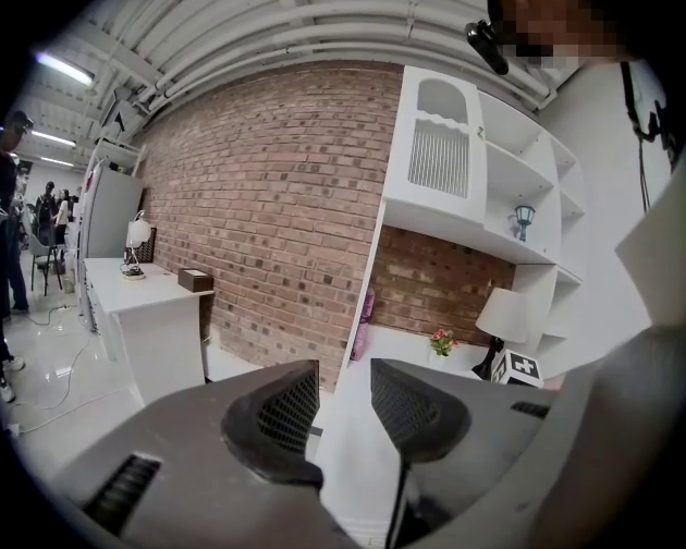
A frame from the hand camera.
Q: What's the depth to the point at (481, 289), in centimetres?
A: 66.7 centimetres, roughly.
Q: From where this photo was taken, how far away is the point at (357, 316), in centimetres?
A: The depth is 44.7 centimetres.
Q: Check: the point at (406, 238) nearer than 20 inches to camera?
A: no
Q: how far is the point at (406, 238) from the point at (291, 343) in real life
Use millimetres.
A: It comes to 786 millimetres.
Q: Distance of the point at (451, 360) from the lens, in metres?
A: About 0.571 metres from the camera.
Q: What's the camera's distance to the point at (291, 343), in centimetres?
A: That's 81.8 centimetres.
